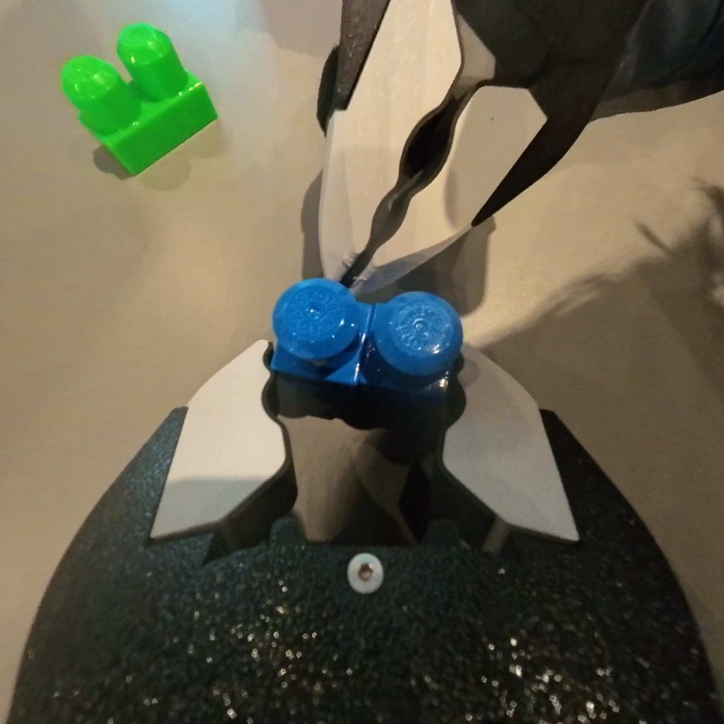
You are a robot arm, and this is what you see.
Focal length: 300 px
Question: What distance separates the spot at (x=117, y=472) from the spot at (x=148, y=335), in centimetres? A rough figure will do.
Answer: That's roughly 6 cm.

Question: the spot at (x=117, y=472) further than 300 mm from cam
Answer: Nope.

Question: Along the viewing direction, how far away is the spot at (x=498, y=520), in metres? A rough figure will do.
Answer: The spot at (x=498, y=520) sits about 0.06 m away.

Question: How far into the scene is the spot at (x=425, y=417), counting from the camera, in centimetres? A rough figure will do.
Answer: It's about 14 cm away.

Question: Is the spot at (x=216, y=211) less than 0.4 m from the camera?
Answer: Yep.

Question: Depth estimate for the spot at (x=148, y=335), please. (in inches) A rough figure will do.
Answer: Roughly 6 in from the viewpoint.

